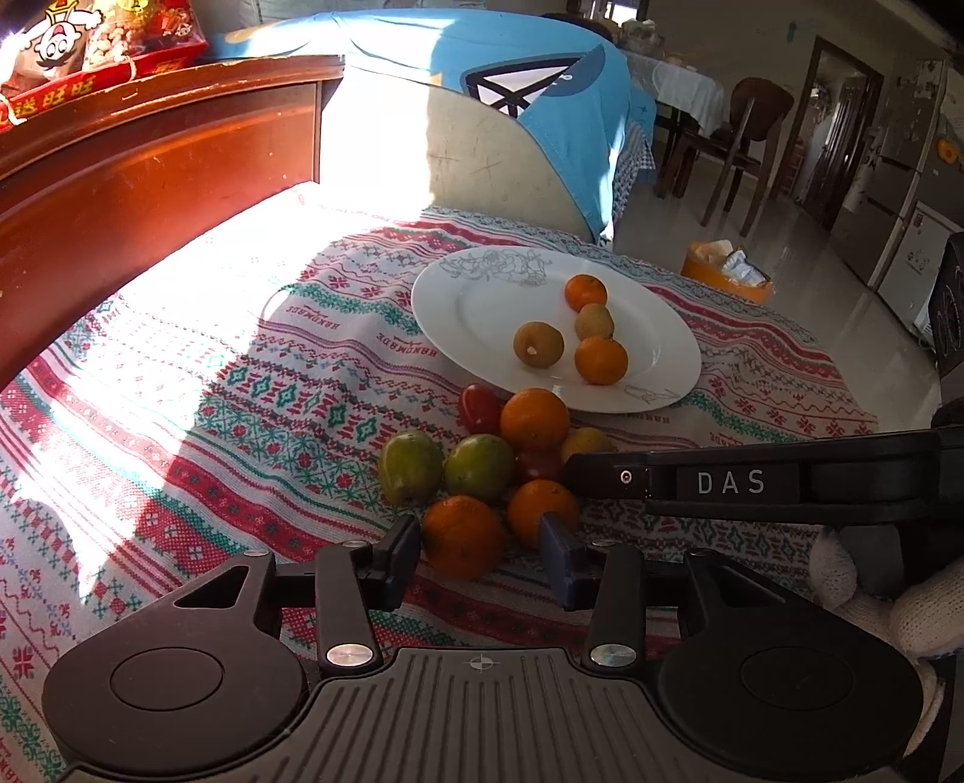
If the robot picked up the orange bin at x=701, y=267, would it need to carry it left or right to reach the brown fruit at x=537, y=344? left
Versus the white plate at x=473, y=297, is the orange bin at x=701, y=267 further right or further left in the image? right
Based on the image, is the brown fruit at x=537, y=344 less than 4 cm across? yes
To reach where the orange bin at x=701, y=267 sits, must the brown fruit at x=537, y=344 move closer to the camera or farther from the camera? farther
